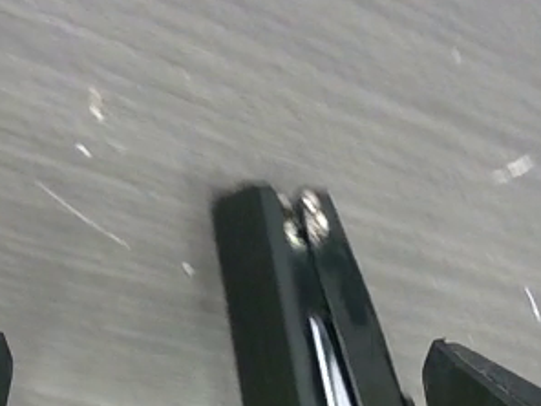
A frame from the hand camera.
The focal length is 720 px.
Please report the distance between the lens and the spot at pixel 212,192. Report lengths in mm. 268
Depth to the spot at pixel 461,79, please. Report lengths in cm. 32.3
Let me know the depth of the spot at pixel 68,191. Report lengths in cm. 24.6
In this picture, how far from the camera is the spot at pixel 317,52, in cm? 29.6
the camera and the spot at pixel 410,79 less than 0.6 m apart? Yes.
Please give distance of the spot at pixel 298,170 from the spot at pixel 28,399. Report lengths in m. 0.131
